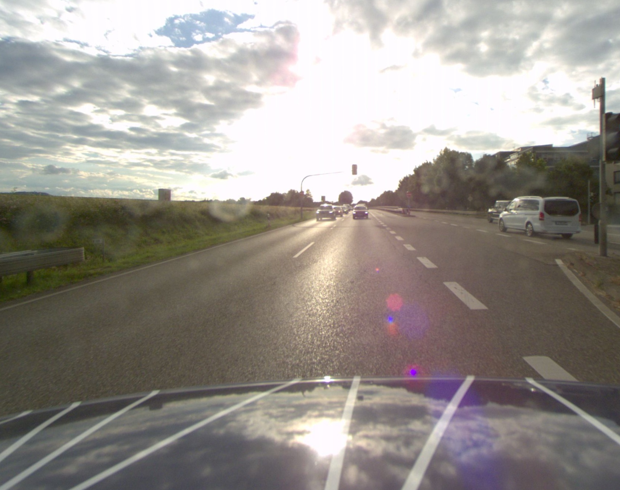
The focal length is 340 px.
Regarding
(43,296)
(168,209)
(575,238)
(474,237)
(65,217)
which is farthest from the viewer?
(168,209)

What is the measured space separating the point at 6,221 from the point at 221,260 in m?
6.58

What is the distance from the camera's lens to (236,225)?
90.8 ft

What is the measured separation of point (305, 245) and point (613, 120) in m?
10.7

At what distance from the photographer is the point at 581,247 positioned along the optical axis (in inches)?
457

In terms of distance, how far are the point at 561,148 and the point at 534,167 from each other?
77.5 feet

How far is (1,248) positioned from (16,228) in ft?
3.99

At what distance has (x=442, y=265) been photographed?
8549 millimetres

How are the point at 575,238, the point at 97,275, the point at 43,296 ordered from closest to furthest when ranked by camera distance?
1. the point at 43,296
2. the point at 97,275
3. the point at 575,238

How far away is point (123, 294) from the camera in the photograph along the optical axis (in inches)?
291

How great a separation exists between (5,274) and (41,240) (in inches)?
248

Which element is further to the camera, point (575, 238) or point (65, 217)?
point (65, 217)

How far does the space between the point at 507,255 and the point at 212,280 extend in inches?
329

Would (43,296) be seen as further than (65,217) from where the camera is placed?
No

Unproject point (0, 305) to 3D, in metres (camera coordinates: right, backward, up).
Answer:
(-5.39, -7.02, -1.01)

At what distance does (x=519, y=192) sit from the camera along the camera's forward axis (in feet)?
164

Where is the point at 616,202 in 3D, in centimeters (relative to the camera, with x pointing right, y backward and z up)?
(4669, -4446, 615)

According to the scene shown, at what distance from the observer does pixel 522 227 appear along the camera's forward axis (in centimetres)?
1485

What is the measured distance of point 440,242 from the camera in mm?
13238

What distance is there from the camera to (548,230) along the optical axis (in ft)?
41.9

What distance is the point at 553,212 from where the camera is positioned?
12471 mm

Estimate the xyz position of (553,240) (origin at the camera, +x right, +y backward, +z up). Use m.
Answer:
(10.05, -12.51, 0.13)

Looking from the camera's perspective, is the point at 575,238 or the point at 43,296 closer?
the point at 43,296
